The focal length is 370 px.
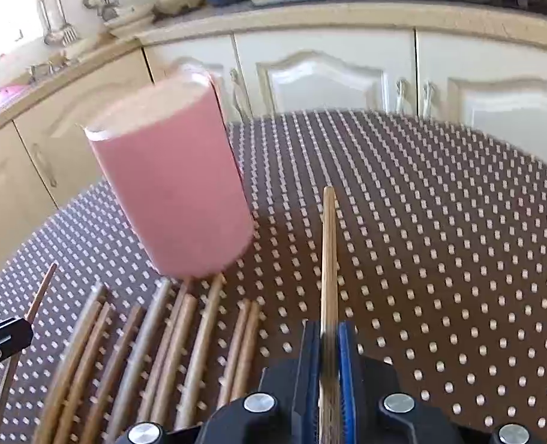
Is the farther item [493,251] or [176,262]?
[176,262]

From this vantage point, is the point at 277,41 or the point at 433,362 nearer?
the point at 433,362

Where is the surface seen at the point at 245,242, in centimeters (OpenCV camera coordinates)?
(-1.9, 1.4, 25.4)

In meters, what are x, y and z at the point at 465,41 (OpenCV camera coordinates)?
(0.265, -0.267, 0.436)

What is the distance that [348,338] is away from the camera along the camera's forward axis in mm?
105

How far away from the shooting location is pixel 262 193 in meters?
0.302

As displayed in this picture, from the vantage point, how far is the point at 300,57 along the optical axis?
66.3 cm

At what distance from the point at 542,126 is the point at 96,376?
60.4cm

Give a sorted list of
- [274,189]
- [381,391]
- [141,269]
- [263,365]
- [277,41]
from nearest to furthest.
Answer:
[381,391] → [263,365] → [141,269] → [274,189] → [277,41]

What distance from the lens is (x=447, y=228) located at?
0.225 m

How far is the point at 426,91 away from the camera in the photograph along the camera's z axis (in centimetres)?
53.3

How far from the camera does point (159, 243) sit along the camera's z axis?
0.752 ft

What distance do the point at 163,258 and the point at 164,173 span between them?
0.219 feet

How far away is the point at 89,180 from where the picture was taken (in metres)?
0.989

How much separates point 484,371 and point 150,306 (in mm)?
203

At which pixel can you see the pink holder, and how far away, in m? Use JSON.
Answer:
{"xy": [173, 181], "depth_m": 0.201}

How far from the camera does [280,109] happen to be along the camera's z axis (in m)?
0.788

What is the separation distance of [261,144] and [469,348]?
27.8cm
